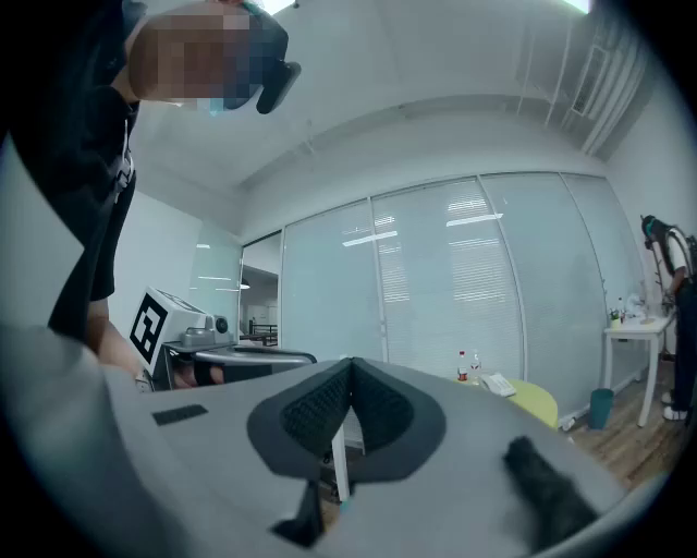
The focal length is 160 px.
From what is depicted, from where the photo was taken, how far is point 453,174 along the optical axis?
1.26 metres

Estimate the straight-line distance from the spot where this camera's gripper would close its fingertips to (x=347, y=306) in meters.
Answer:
1.34

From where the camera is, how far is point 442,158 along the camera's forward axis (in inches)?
53.12

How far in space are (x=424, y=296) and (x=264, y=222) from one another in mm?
2256

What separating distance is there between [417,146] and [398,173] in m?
0.47

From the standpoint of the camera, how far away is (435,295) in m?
1.19

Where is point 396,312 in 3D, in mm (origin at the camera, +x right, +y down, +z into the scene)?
(375, 280, 1283)

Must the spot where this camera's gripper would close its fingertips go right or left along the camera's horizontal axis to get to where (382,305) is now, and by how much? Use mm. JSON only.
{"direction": "right", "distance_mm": 272}

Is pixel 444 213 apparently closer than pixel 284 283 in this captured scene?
Yes

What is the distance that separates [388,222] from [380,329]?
3.112 feet

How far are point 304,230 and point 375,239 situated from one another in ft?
2.79

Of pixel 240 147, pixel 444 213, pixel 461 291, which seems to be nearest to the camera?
pixel 461 291

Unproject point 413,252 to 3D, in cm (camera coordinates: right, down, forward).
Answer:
(52.7, -21.2, 132.1)

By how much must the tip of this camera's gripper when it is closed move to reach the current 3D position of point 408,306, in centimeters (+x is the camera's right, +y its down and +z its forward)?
(47.2, 18.0, 114.8)

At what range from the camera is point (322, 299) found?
1.54 m

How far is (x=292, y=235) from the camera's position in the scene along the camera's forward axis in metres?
1.87

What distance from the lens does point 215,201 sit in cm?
203.1

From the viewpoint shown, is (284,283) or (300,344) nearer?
(300,344)

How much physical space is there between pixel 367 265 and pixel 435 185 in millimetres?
1012

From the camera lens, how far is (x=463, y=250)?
1.16 m

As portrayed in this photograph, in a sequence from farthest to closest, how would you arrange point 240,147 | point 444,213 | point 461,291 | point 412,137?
point 240,147 → point 412,137 → point 444,213 → point 461,291

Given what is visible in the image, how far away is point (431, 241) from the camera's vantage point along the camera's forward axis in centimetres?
127.5

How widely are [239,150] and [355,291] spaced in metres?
2.61

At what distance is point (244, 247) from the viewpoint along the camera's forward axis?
228.6cm

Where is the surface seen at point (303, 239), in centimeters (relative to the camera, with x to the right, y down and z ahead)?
(-53.1, -43.1, 178.5)

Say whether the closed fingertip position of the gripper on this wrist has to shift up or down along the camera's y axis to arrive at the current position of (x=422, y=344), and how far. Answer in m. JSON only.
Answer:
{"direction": "down", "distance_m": 0.469}

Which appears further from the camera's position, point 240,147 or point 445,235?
point 240,147
